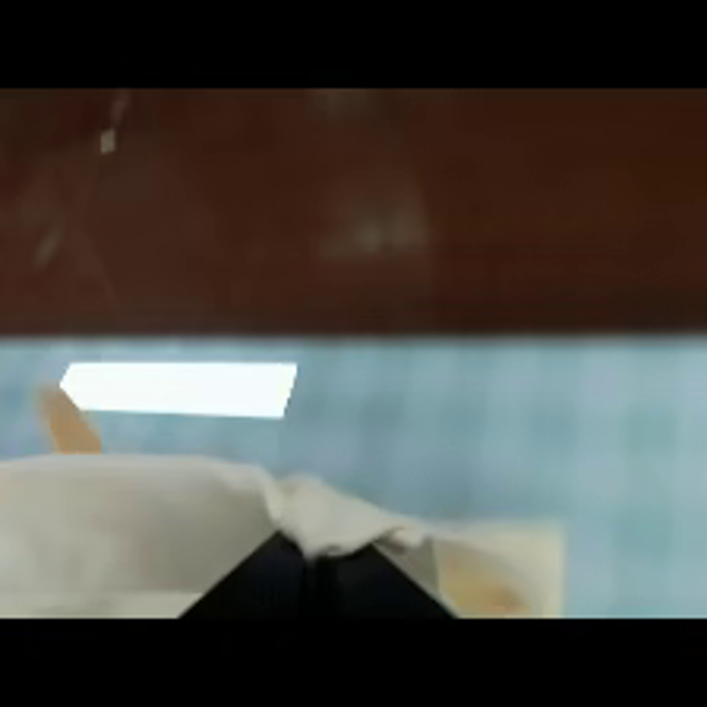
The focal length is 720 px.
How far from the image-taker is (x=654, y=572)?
449mm

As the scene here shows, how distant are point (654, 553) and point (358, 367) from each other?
0.787ft

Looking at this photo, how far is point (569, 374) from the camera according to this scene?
1.672 ft

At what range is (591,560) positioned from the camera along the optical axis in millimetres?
464

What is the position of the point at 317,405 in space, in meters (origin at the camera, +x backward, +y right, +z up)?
(-0.560, 0.008, -0.010)

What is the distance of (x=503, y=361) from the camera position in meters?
0.53

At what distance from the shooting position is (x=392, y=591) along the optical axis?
0.14 metres

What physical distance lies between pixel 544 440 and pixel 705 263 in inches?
6.46

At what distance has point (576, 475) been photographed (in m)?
0.49

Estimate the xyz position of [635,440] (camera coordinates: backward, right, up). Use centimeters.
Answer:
(-48.3, 21.9, -3.2)

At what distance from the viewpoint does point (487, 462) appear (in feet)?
1.66

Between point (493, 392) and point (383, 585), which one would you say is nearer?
point (383, 585)

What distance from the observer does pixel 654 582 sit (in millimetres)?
447

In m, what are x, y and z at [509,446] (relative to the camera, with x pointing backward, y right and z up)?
(-0.507, 0.142, -0.038)

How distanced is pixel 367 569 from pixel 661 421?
39.6 cm

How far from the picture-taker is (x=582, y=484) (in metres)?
0.48

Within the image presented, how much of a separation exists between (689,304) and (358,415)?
24.1 cm

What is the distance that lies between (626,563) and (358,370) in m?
0.23

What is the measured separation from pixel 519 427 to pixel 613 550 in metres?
0.10

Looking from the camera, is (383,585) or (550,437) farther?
(550,437)

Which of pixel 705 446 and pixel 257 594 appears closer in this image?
pixel 257 594
